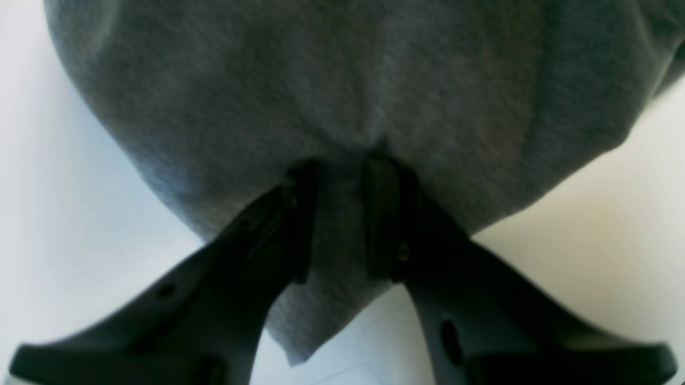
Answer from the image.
The picture puts the point at (75, 147) at a depth of 4.5 in.
The estimated depth of the point at (244, 118) from the camera is 4.3 in.
Seen from the camera, the point at (278, 128) lies at a depth of 4.4 in.
